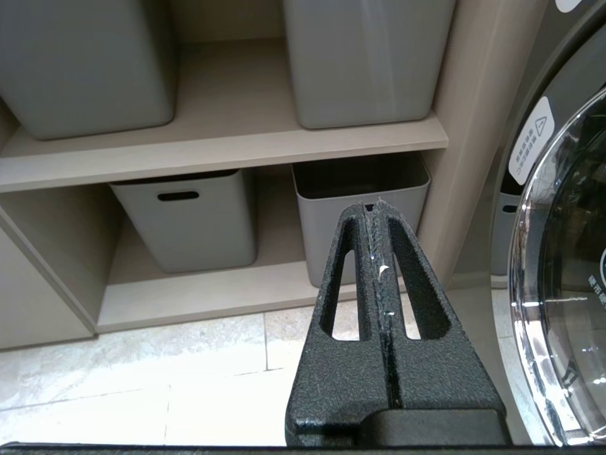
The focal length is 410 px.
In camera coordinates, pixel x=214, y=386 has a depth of 33.6 inches.
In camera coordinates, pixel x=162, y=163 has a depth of 25.9 inches.
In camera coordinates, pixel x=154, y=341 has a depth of 36.5 inches.
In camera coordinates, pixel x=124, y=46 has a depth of 23.9 inches.
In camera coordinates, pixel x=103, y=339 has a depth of 36.9 inches.
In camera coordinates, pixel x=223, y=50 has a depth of 35.4 inches.
